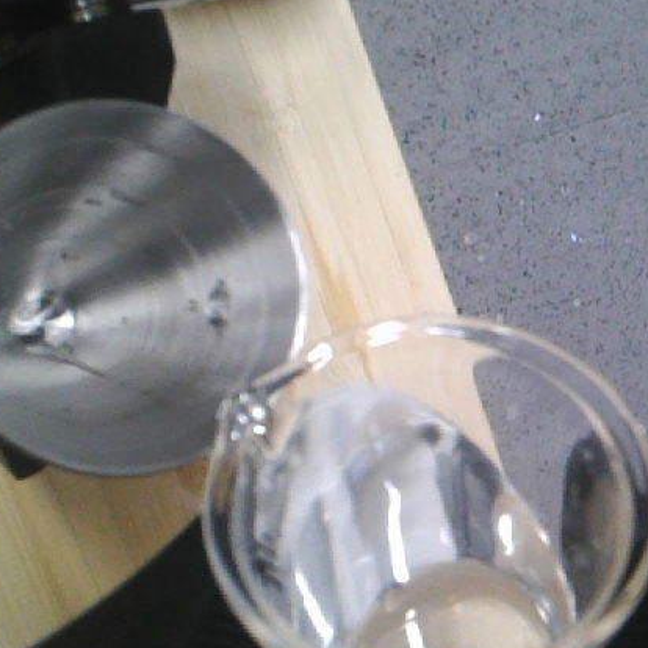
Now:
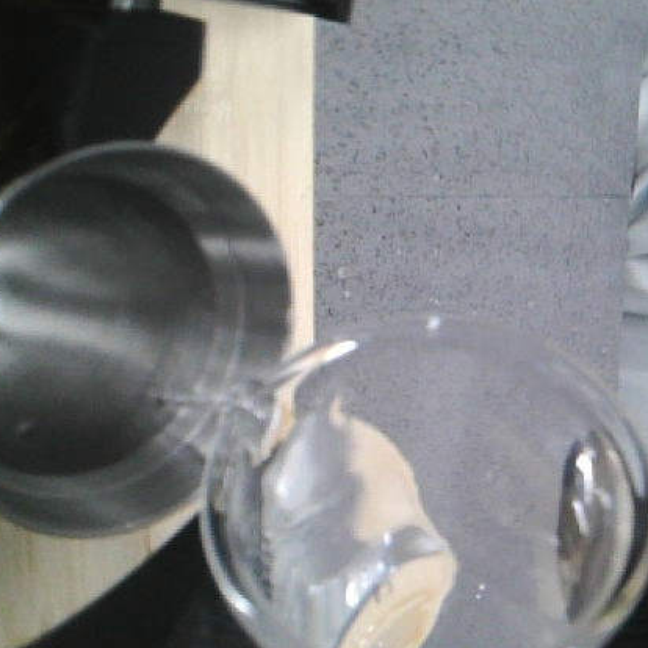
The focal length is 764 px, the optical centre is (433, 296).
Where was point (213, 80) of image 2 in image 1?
[274, 96]
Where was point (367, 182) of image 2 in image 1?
[464, 145]
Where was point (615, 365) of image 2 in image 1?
out of view
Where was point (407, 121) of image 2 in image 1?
[487, 72]
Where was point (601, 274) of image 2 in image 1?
out of view
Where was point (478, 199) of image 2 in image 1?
[592, 124]
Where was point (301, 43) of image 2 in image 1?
[345, 32]
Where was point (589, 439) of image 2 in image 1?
moved
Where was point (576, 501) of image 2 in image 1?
moved
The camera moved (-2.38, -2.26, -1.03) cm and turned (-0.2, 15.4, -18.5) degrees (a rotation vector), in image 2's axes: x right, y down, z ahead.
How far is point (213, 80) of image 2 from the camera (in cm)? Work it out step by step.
Match in image 1: (274, 96)
Lens distortion: small
With the camera's turn undone = (274, 96) rotated by (0.2, -15.4, 18.5) degrees = (127, -3)
Parallax in x = 127 - 213 = -86 px
Pixels from centre = 127 - 433 = -306 px
Depth = (focal length × move right - pixels from centre × move ahead) / parallax = (764 × (-2.38) - (-306) × (-1.03)) / (-86) = (-1818.32 - 315.18) / (-86) = -2133.5 / (-86) = 24.8 cm
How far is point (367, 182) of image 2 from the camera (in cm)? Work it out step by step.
Match in image 1: (464, 145)
Lens distortion: small
With the camera's turn undone = (464, 145) rotated by (0.2, -15.4, 18.5) degrees = (308, 124)
Parallax in x = 308 - 367 = -59 px
Pixels from centre = 308 - 433 = -125 px
Depth = (focal length × move right - pixels from centre × move ahead) / parallax = (764 × (-2.38) - (-125) × (-1.03)) / (-59) = (-1818.32 - 128.75) / (-59) = -1947.07 / (-59) = 33.0 cm
